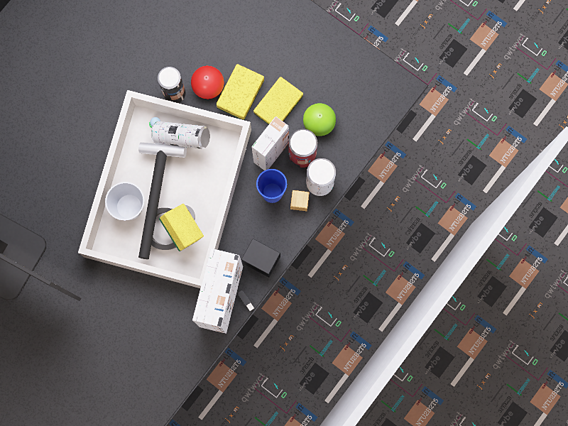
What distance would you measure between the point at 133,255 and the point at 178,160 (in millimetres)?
253

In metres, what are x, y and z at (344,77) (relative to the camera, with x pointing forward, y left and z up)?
(2.707, -0.147, 0.328)

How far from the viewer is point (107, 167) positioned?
2594 millimetres

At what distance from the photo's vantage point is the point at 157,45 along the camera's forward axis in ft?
8.935

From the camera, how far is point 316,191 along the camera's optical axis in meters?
2.605

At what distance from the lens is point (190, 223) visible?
8.408ft

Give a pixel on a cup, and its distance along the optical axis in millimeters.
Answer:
(271, 184), 2658 millimeters

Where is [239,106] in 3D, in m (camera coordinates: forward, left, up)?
(2.663, 0.106, 0.255)

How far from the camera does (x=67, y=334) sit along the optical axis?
2601mm

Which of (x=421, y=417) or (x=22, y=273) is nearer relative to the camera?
(x=22, y=273)

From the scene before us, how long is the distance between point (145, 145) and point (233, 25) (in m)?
0.377

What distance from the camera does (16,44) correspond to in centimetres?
272.6

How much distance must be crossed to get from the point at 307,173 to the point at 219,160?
0.247 meters

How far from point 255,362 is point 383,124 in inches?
44.68

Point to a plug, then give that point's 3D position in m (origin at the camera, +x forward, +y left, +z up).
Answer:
[245,299], at (2.602, 0.090, -0.203)

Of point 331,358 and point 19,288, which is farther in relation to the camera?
point 331,358

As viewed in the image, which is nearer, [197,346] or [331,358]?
[197,346]

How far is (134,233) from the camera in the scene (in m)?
2.640

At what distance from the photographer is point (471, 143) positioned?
365.1 centimetres
